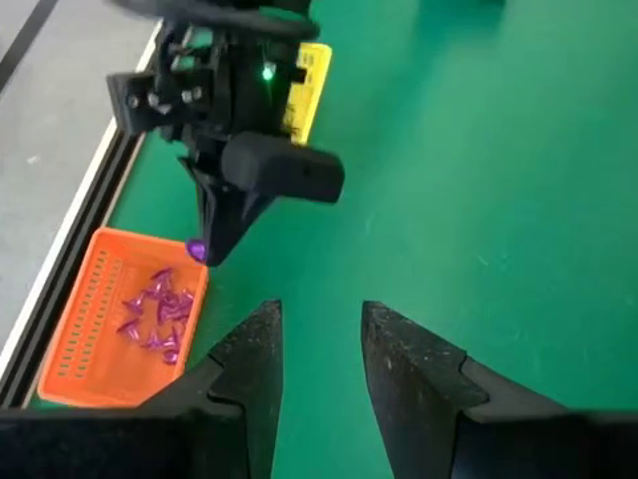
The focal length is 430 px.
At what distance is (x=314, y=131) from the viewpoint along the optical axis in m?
0.491

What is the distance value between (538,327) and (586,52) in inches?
13.56

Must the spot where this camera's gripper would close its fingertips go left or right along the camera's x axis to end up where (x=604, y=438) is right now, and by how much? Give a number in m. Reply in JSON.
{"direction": "right", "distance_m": 0.023}

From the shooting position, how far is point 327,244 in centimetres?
44.5

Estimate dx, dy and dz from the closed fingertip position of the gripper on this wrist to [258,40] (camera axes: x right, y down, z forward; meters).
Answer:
(-0.037, -0.136, 0.140)

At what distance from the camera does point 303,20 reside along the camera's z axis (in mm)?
261

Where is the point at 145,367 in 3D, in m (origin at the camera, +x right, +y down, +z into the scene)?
(-0.164, 0.121, 0.392)

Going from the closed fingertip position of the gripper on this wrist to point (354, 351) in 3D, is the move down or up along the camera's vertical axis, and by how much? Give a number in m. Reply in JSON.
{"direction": "down", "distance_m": 0.086}

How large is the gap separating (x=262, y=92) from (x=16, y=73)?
5.620 feet

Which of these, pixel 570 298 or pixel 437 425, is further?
pixel 570 298

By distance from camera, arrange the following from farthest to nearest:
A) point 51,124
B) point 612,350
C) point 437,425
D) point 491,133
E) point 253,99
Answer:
point 51,124, point 491,133, point 612,350, point 253,99, point 437,425

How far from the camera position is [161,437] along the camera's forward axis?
3.4 centimetres

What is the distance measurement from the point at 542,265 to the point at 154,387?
39.5cm

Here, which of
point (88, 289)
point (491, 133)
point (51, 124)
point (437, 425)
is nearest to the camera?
point (437, 425)

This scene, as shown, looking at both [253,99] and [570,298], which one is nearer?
[253,99]

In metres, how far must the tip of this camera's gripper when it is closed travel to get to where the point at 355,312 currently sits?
0.319

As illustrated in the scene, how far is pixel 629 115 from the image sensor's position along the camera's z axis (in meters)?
0.508

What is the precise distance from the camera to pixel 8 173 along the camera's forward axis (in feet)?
4.425

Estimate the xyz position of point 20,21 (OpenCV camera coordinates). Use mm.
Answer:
(-1161, -847, 1579)

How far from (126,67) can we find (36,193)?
0.552 metres

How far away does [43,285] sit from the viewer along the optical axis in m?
0.408

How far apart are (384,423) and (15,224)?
155.1 cm

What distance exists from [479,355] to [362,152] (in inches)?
9.42

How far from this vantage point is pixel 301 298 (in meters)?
0.425

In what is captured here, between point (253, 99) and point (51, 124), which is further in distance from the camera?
point (51, 124)

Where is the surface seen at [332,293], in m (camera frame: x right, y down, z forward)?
(0.013, 0.053, 0.428)

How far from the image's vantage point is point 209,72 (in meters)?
0.249
